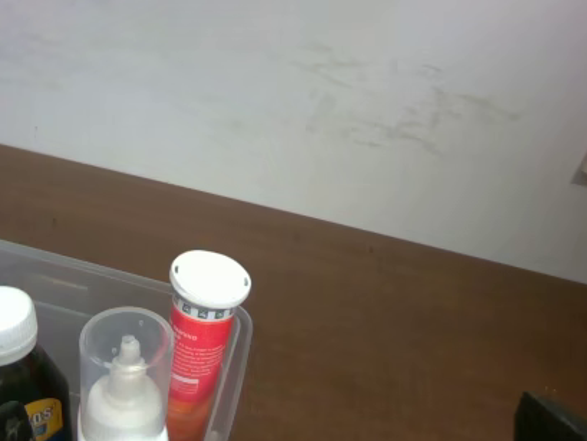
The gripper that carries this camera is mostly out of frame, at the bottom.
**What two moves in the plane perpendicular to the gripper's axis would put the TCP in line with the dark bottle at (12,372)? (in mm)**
The in-plane displacement from the gripper axis to the dark bottle at (12,372) amounts to 105 mm to the left and 57 mm down.

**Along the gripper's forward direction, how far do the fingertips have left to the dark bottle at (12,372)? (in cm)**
8.8 cm ahead.

